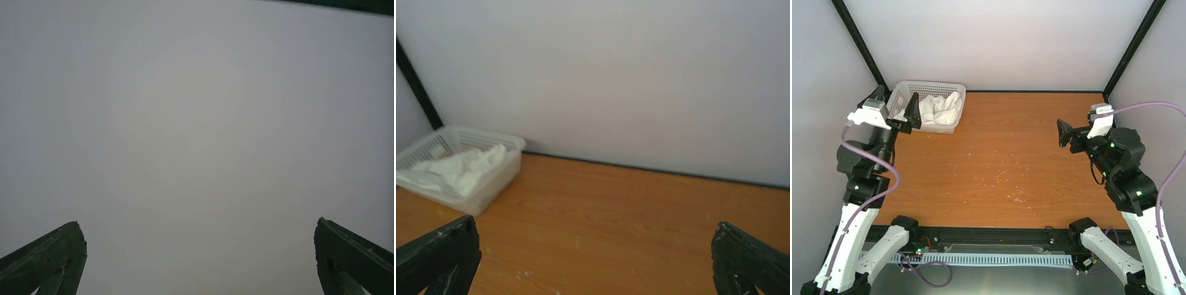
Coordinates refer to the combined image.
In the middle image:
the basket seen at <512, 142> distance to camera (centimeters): 73.0
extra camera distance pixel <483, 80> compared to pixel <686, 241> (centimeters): 21.7
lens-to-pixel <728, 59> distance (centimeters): 49.9
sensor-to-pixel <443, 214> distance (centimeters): 62.3
